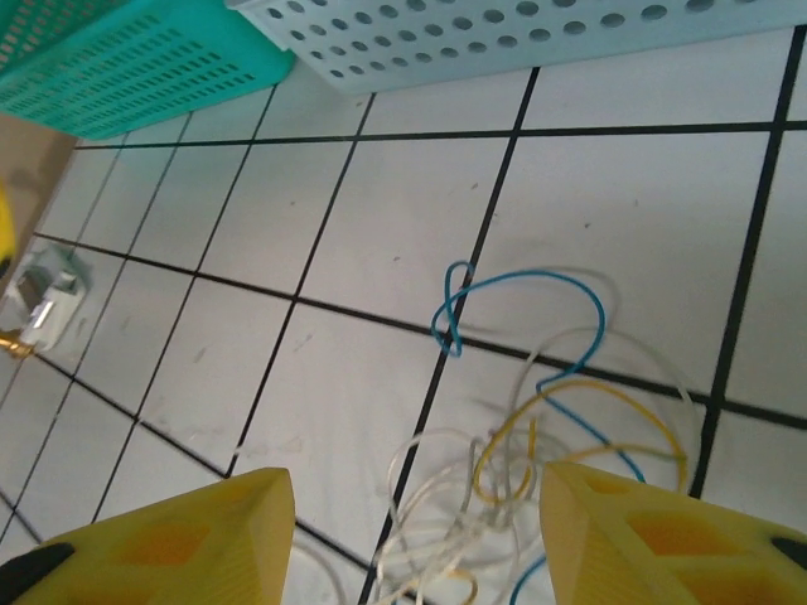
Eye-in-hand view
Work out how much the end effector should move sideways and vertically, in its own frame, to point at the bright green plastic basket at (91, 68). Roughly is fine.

Left 218 millimeters, up 68 millimeters.

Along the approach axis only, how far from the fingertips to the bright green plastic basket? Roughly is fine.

About 309 millimeters.

